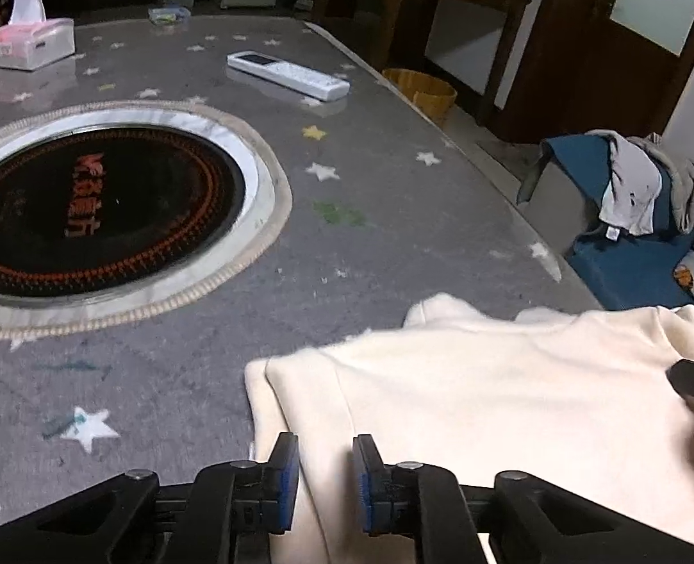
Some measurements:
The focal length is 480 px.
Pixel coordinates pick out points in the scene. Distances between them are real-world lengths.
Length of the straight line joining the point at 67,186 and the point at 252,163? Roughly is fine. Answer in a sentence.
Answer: The Euclidean distance from the point at 67,186 to the point at 252,163 measures 15 cm.
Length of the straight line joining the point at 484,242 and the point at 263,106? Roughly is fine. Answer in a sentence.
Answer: The Euclidean distance from the point at 484,242 to the point at 263,106 measures 26 cm.
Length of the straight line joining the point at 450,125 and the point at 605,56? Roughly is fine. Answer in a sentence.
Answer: The Euclidean distance from the point at 450,125 to the point at 605,56 measures 90 cm.
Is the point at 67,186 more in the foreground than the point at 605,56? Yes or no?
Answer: Yes.
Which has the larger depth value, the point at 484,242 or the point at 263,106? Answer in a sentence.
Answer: In terms of distance to the camera, between the point at 484,242 and the point at 263,106 the larger belongs to the point at 263,106.
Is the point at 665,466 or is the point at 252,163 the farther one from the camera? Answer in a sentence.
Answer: Depth comparison of the point at 665,466 and the point at 252,163: the farther is the point at 252,163.
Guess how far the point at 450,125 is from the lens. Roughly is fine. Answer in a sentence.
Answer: The estimated depth of the point at 450,125 from the camera is 233 cm.
